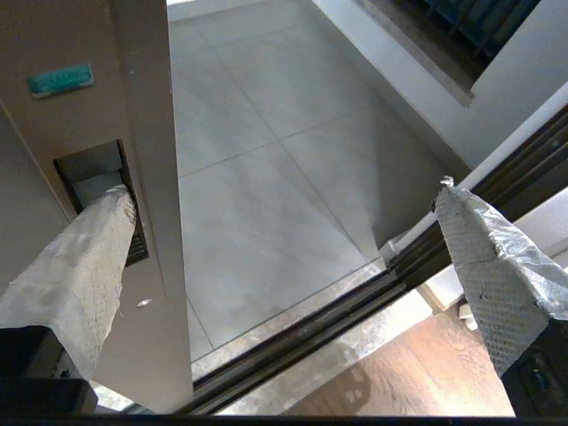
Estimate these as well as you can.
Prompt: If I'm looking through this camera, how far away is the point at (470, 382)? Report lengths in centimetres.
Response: 117.1 cm from the camera.

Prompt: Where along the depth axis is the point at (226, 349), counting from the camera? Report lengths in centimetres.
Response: Roughly 110.4 cm from the viewpoint.

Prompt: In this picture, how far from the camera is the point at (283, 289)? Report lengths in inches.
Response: Its depth is about 47.8 in.

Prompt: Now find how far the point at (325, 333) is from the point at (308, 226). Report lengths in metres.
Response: About 0.374 m apart.

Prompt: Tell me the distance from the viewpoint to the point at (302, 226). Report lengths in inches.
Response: 52.6 in, roughly.

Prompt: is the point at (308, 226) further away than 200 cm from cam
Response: no

